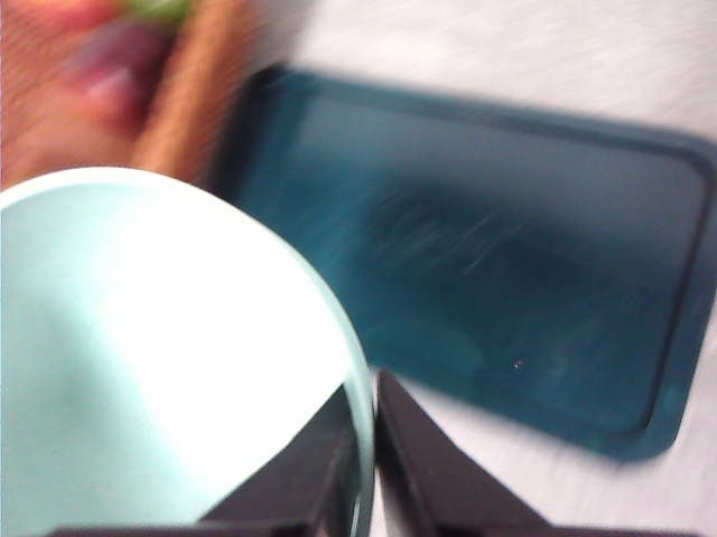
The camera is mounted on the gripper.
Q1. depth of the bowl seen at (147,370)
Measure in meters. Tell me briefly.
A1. Looks like 0.152 m.

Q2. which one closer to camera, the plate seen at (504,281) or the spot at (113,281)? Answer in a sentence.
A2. The nearer one is the spot at (113,281).

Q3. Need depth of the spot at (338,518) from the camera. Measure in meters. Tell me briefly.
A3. 0.085 m from the camera.

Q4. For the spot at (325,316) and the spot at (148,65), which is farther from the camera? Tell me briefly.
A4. The spot at (148,65).

